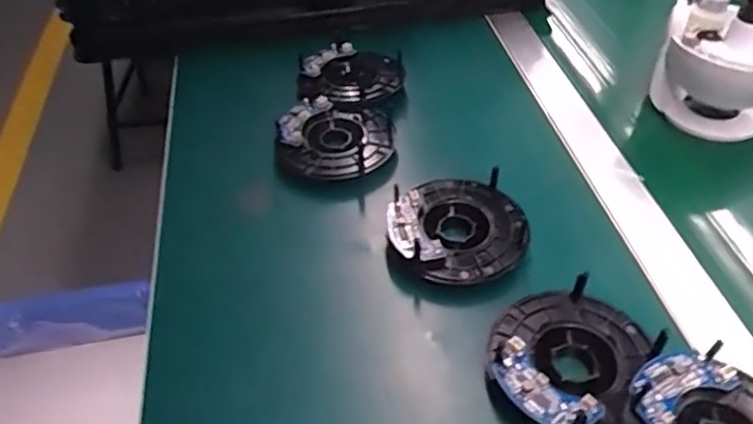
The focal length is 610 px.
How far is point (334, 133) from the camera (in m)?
0.513
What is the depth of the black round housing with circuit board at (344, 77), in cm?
59.0
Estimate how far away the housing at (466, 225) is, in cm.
45.1
